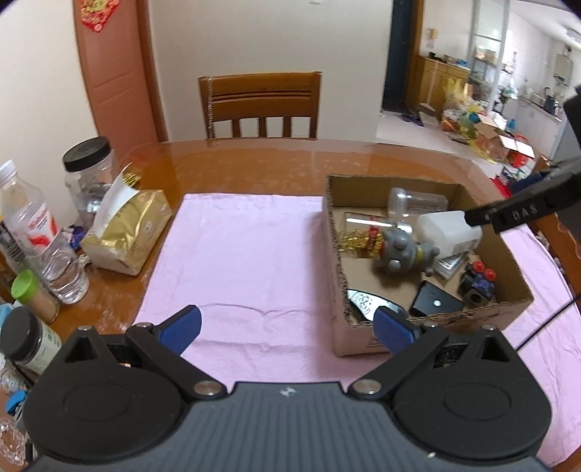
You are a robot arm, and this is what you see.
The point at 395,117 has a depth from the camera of 2.976 metres.
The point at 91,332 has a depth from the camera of 0.078 metres.
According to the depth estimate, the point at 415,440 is 0.041 metres from the camera.
